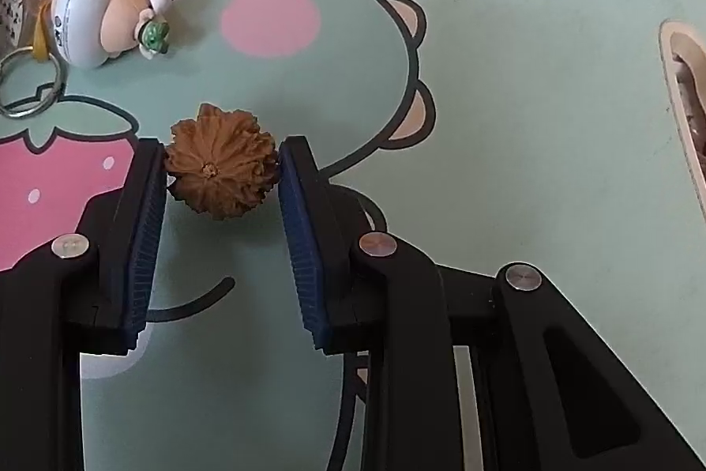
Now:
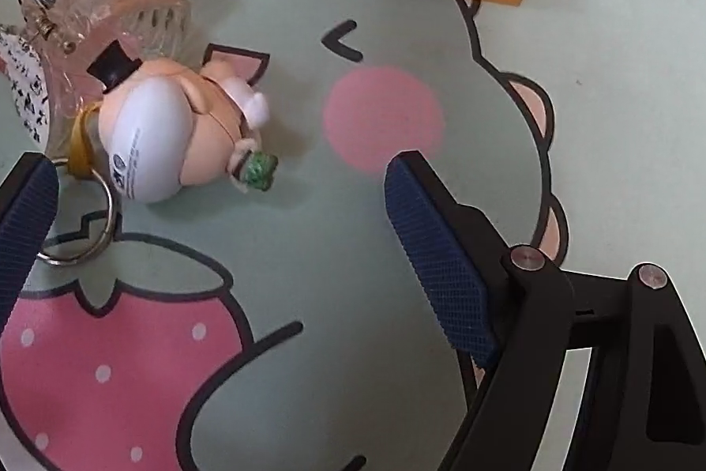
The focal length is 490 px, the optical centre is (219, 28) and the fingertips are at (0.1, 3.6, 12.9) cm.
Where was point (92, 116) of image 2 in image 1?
[48, 9]
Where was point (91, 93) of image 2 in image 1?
out of view
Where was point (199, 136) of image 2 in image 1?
[112, 7]
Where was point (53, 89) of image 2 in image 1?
out of view
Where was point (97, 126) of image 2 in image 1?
[50, 16]
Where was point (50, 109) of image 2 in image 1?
[23, 11]
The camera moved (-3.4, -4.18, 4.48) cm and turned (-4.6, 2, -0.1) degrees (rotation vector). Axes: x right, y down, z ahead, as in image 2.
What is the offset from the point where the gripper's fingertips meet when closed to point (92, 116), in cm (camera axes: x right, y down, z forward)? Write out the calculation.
Match in image 1: (48, 9)
Lens distortion: small
Without the rotation = (48, 9) rotated by (4.6, -2, 0.1) degrees = (27, -31)
Parallax in y = -31 - 116 = -147 px
Pixels from centre = -31 - 28 = -59 px
Depth = (focal length * move down - pixels from centre * move ahead) / parallax = (490 * (-4.18) - (-59) * 4.48) / (-147) = (-2048.2 - (-264.32)) / (-147) = -1783.88 / (-147) = 12.1 cm
Right of the camera ~ -3.3 cm
Down from the camera ~ 2.3 cm
From the fingertips = (right, down, depth) - fingertips = (-3.3, 2.3, 12.1) - (0.1, 3.6, 12.9) = (-3.4, -1.3, -0.8) cm
Between the fingers? maybe
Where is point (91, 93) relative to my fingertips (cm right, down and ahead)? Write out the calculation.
Match in image 1: out of view, so can't triangulate
Depth ~ 11.6 cm
Right of the camera = (x - centre x) * depth / focal length = (91 - 219) * 11.6 / 490 = -3.0 cm
Down from the camera = (y - centre y) * depth / focal length = (93 - 28) * 11.6 / 490 = 1.5 cm
From the fingertips = (right, down, depth) - fingertips = (-3.0, 1.5, 11.6) - (0.1, 3.6, 12.9) = (-3.1, -2.1, -1.3) cm
Between the fingers? no
